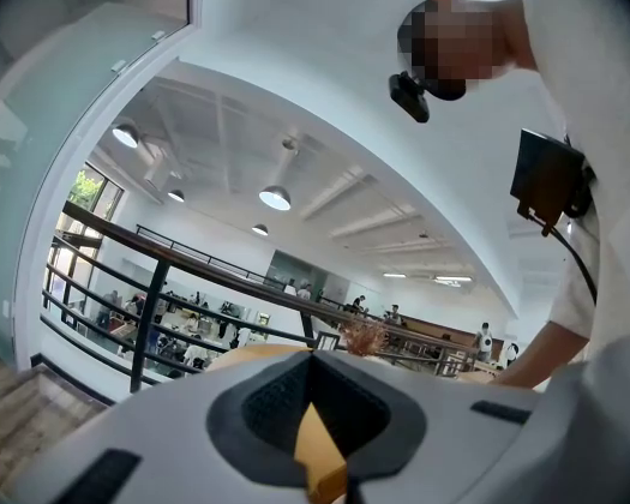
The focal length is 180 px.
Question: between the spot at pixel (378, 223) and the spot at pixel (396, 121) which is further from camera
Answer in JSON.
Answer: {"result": "spot at pixel (378, 223)"}

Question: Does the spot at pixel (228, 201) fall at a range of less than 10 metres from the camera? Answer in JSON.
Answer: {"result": true}

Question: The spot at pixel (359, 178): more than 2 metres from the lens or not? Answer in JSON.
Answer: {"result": true}

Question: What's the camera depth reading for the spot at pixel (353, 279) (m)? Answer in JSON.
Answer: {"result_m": 5.65}

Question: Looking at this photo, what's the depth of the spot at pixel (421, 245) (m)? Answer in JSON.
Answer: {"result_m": 4.21}

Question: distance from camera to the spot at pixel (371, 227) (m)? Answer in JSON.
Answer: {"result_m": 4.52}

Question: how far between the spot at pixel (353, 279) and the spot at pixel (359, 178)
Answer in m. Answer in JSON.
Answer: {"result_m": 3.33}

